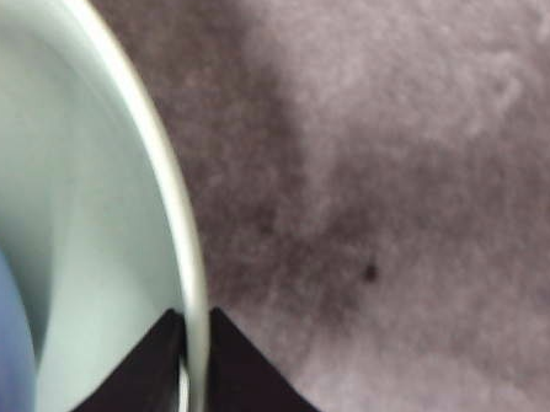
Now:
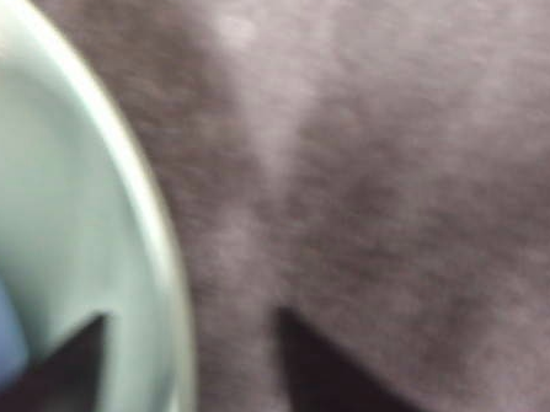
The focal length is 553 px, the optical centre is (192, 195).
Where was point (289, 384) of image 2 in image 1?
on the gripper
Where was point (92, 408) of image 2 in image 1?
on the gripper
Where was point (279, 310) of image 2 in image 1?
on the gripper
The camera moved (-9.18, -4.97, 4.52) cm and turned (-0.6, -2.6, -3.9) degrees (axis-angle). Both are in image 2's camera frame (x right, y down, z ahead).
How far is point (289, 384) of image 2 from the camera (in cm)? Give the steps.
Match in image 1: it moves with the camera, so can't triangulate
Depth by eye ≈ 10.8 cm
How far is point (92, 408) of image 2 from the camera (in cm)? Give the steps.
Match in image 1: it moves with the camera, so can't triangulate
Depth by eye ≈ 10.6 cm
